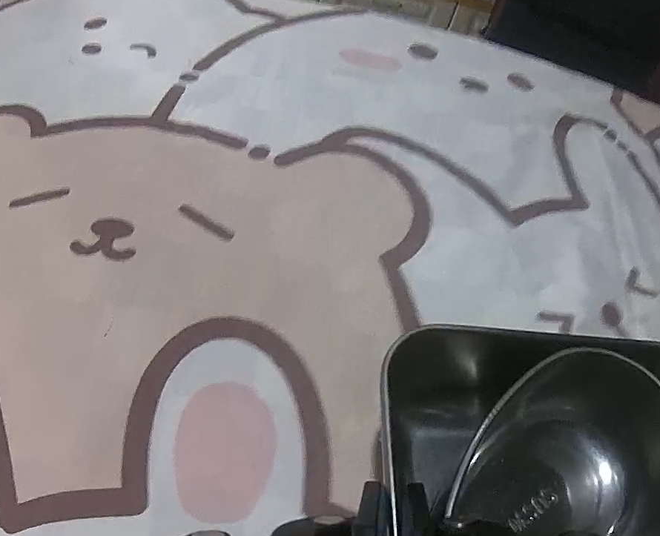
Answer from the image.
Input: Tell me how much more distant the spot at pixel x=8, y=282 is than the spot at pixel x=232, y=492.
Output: 4.3 cm
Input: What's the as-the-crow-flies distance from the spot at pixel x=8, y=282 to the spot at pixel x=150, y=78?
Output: 18.5 cm
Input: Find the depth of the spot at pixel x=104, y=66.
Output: 37.4 cm
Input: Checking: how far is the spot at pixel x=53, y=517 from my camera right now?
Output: 19.0 cm
